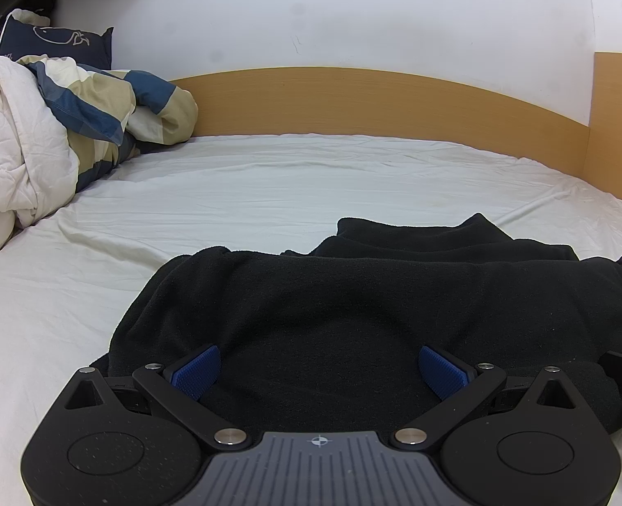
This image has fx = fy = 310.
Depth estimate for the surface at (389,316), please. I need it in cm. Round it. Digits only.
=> 15
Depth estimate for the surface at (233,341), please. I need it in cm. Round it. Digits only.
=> 15
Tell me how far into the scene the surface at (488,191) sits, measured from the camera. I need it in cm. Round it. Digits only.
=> 49
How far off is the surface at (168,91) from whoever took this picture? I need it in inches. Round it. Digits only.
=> 28
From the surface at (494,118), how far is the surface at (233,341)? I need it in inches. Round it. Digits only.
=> 41
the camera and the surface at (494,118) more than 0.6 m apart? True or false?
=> true
